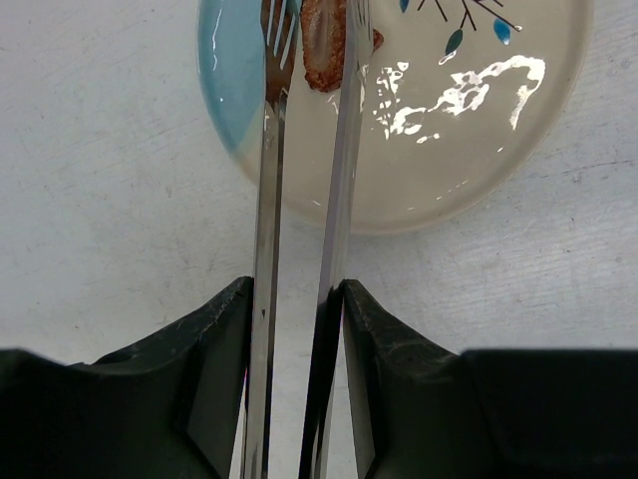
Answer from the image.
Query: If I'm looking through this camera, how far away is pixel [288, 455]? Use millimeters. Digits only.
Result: 311
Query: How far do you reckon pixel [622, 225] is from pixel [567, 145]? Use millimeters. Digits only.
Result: 51
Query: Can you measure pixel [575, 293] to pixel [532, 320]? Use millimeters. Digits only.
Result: 27
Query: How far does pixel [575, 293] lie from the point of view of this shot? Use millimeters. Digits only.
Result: 218
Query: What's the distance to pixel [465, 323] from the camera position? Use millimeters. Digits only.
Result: 242
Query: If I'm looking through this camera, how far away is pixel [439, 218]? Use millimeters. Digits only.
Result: 219
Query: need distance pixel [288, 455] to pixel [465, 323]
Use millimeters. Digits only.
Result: 179
